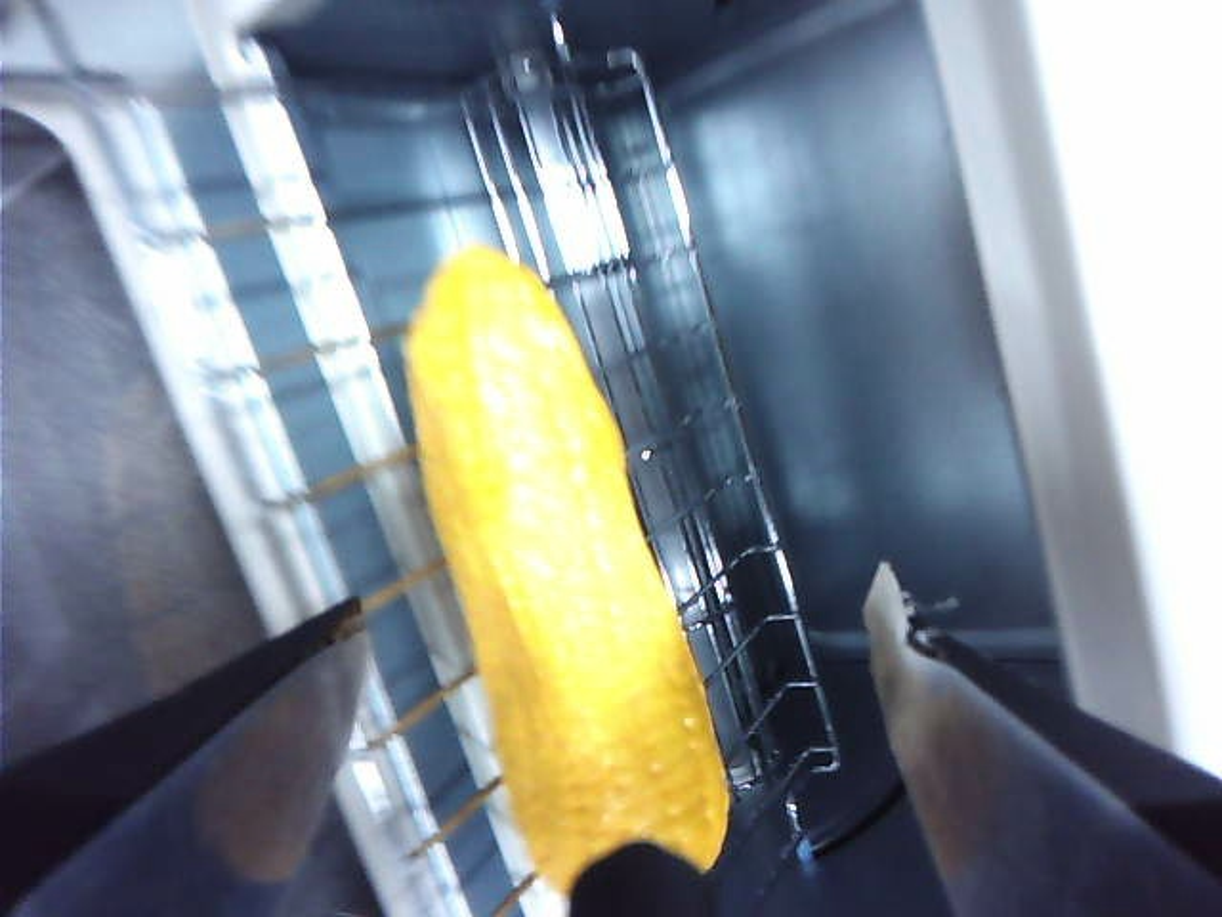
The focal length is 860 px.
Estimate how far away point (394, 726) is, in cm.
20.7
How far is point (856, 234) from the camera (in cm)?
28.4
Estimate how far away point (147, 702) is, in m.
0.195
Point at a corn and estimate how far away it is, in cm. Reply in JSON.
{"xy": [583, 658], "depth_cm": 16.7}
